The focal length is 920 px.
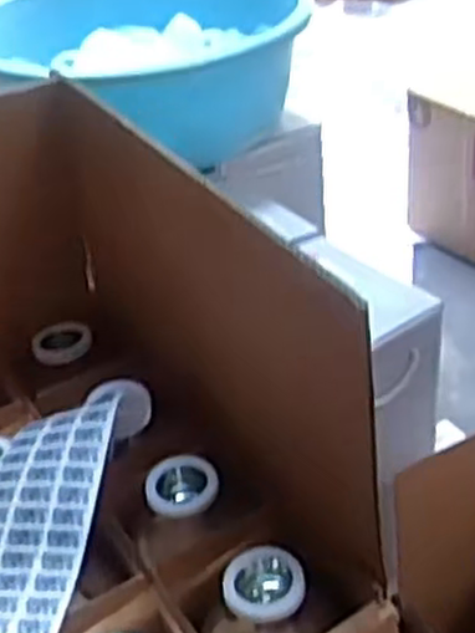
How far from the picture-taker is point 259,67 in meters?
0.958

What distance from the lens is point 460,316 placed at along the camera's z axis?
77.73 inches

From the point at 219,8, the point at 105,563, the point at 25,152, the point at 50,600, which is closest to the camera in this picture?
the point at 50,600

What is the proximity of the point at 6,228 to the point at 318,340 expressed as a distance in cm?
32.7

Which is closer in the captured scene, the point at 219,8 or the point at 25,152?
the point at 25,152

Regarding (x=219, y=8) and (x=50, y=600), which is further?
(x=219, y=8)

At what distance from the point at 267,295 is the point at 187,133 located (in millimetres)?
227

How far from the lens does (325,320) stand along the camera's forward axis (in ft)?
2.514

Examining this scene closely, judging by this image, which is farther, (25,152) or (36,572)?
(25,152)

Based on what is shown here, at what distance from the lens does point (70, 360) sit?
3.090 feet

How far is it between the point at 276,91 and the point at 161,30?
19.2 cm

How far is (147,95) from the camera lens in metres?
0.884

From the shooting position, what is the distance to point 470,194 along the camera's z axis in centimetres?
204.1

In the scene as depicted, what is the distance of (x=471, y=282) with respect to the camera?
196.7 centimetres

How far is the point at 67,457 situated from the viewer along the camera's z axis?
73.9 centimetres

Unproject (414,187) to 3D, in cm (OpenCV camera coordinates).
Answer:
(42.0, -30.7, 215.4)

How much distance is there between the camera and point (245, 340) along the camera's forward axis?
2.745 ft

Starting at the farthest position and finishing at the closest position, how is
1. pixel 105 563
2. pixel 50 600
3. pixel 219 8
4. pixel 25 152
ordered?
1. pixel 219 8
2. pixel 25 152
3. pixel 105 563
4. pixel 50 600

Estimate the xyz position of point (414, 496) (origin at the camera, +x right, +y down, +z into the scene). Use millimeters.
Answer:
(259, 263, 1331)

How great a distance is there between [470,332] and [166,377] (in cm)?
119.1

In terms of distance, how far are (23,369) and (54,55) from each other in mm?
372

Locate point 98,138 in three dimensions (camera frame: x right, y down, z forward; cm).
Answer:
(-12.6, -16.2, 85.0)

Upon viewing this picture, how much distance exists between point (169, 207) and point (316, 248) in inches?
5.55
